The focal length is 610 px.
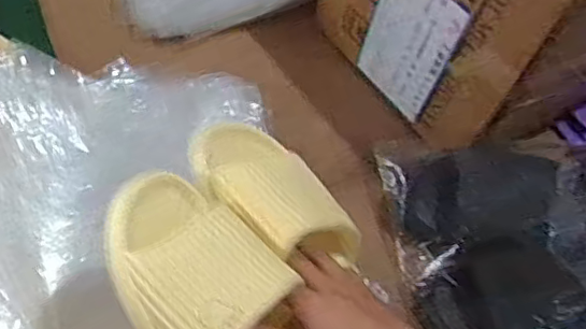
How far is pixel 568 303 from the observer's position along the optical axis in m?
0.600

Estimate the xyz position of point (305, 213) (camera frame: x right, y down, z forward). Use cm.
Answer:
(0.8, 3.8, 48.3)

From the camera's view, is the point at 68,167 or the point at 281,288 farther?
the point at 68,167

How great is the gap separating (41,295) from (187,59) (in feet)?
1.256

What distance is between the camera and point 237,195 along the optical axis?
1.556ft

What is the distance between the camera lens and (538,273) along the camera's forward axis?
0.610 meters

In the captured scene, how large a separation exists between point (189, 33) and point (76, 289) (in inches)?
15.25

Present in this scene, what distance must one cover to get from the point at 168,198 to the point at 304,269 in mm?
113

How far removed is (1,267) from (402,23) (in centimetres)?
49.0

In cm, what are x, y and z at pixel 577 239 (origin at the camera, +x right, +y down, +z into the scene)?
(27.4, 7.7, 66.5)

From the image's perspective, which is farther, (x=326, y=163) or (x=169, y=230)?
(x=326, y=163)

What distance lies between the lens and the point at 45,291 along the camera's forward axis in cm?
51.0

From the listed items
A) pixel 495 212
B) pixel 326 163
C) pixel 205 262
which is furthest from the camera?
pixel 326 163

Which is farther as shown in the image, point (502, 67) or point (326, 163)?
point (326, 163)

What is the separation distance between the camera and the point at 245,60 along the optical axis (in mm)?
778

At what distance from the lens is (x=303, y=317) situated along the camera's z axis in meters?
0.421

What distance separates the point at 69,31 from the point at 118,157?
0.261 meters

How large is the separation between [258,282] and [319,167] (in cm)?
31.5

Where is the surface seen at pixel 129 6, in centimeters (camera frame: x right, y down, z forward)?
(-21.3, -20.5, 79.2)

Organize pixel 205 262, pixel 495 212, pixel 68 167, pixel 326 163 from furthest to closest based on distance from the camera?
pixel 326 163 → pixel 495 212 → pixel 68 167 → pixel 205 262

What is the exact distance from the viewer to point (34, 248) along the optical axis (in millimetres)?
527

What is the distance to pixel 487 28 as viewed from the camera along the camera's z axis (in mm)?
638

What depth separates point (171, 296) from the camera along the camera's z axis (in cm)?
39.4
